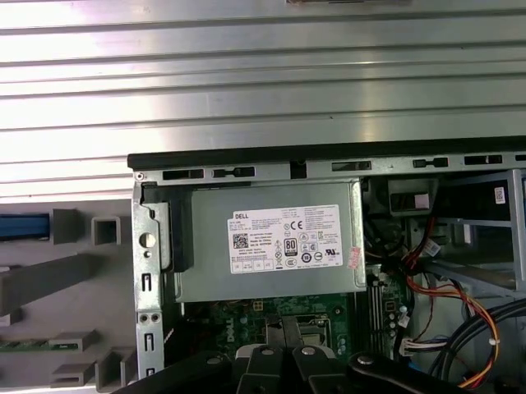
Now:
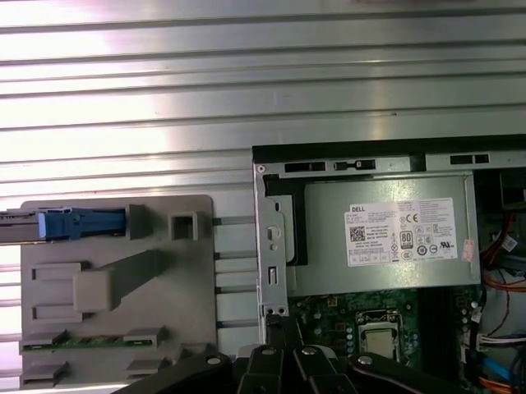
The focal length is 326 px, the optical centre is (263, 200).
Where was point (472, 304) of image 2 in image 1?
[401, 308]
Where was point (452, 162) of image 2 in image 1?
[334, 169]
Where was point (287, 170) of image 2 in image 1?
[165, 177]
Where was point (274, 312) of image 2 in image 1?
[148, 319]
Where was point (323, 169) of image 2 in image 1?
[201, 176]
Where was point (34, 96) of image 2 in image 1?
out of view
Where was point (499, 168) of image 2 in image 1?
[383, 175]
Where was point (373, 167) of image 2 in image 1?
[252, 174]
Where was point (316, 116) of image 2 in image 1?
[248, 120]
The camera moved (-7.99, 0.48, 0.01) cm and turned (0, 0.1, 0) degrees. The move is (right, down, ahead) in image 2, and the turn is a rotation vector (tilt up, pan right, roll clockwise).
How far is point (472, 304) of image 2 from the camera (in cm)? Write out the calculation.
Same point in image 1: (401, 308)
Lens distortion: small
Corrected for the turn = (401, 308) rotated by (0, -0.1, 0) degrees = (400, 308)
Parallax in x = 400 - 472 = -72 px
Pixels from centre = 400 - 263 = 137 px
Depth = (focal length × move right - pixels from centre × move ahead) / parallax = (326 × (-7.99) - 137 × 0.01) / (-72) = (-2604.74 - 1.37) / (-72) = -2606.11 / (-72) = 36.2 cm
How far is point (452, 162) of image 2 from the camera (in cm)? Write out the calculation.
Same point in image 1: (334, 169)
Lens distortion: small
Corrected for the turn = (334, 169) rotated by (0, -0.1, 0) degrees = (333, 169)
Parallax in x = 333 - 452 = -119 px
Pixels from centre = 333 - 263 = 70 px
Depth = (focal length × move right - pixels from centre × move ahead) / parallax = (326 × (-7.99) - 70 × 0.01) / (-119) = (-2604.74 - 0.7) / (-119) = -2605.44 / (-119) = 21.9 cm
